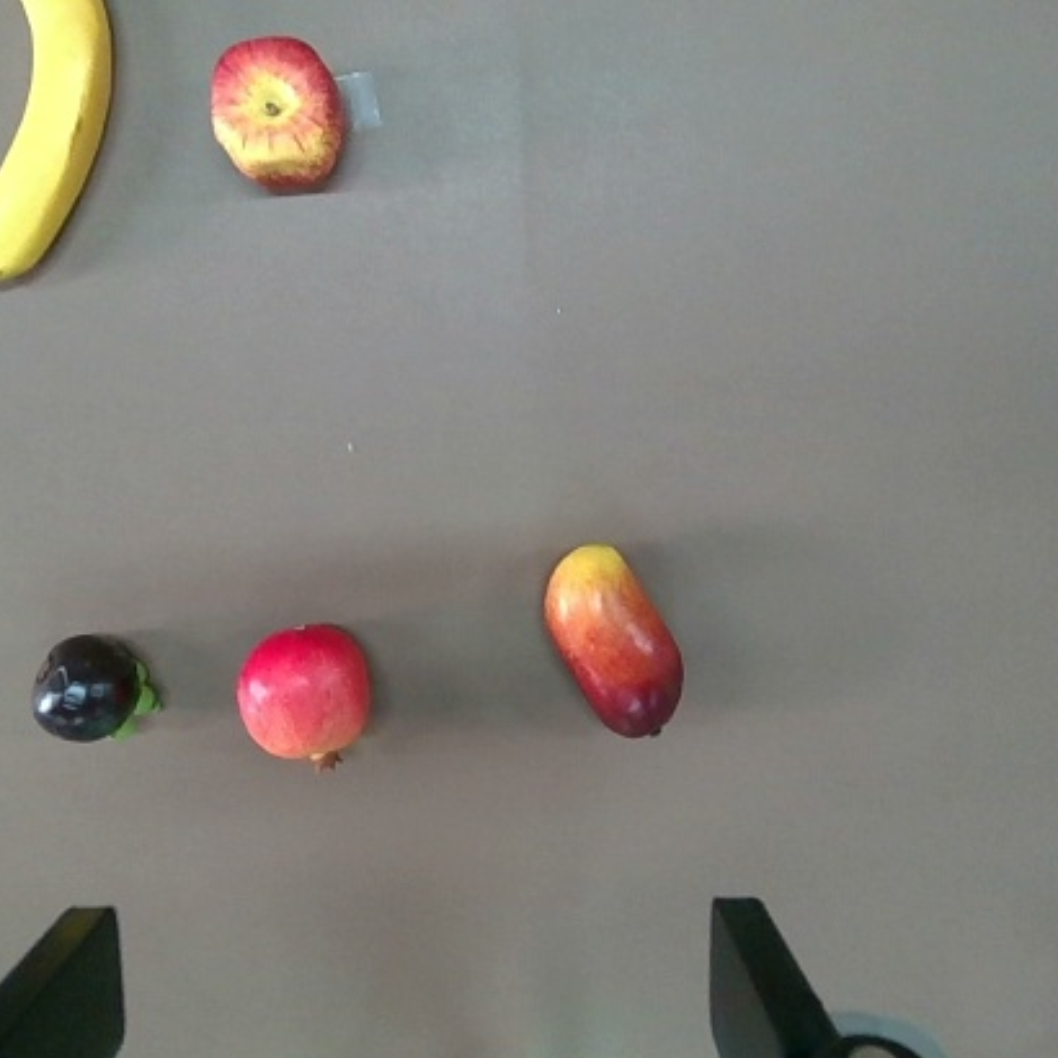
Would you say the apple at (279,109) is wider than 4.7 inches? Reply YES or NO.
NO.
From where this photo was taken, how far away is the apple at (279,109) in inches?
19.6
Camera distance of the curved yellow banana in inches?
20.9
